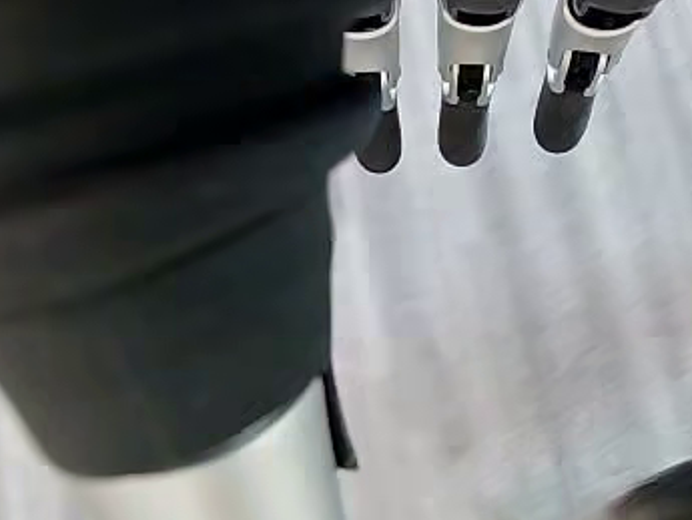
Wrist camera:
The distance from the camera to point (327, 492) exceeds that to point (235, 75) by 3 cm.
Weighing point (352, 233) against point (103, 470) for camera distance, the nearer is point (103, 470).
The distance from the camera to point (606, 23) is 11 cm.
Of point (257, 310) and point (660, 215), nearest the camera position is point (257, 310).
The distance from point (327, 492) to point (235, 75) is 6 cm.
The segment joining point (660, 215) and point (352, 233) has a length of 31 cm.
